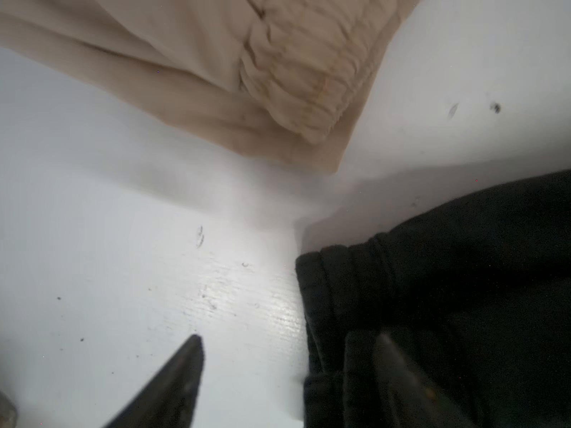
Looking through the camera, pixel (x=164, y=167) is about 13.2 cm away.
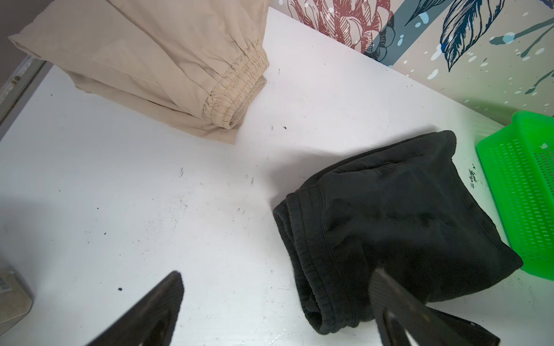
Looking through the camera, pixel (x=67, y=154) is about 23.1 cm away.
